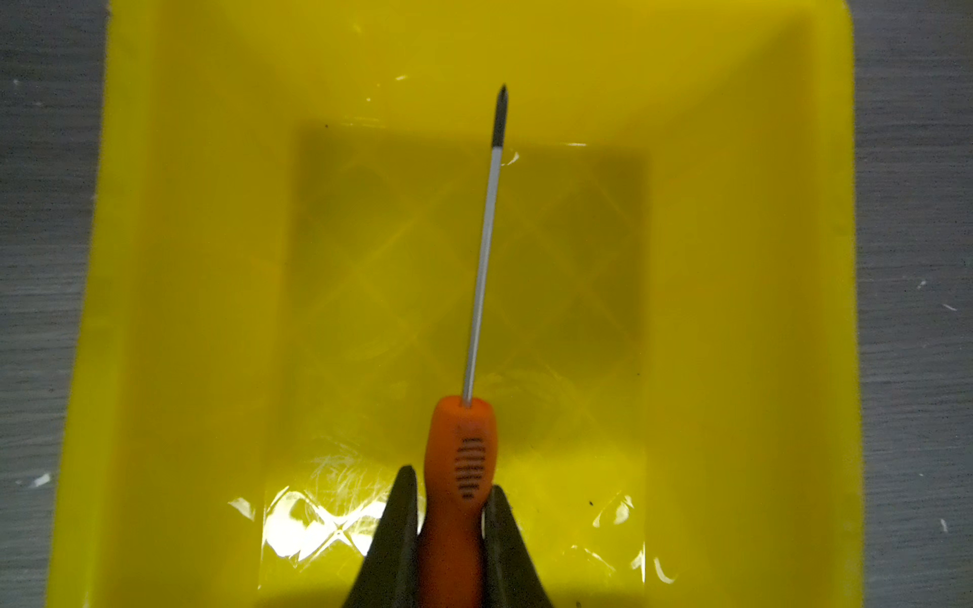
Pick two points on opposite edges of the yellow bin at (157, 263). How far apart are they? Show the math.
Physical size: about 16.3 cm
Edges: (85, 304), (856, 304)
Size in pixels = 856 - 85 = 771 px
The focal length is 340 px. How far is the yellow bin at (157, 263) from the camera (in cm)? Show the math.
Depth = focal length * physical size / size in pixels = 340 * 16.3 / 771 = 7.2 cm
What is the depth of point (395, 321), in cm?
13.3
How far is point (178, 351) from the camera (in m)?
0.080
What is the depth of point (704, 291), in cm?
11.4
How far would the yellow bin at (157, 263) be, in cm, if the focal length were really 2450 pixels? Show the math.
Depth = focal length * physical size / size in pixels = 2450 * 16.3 / 771 = 51.8 cm
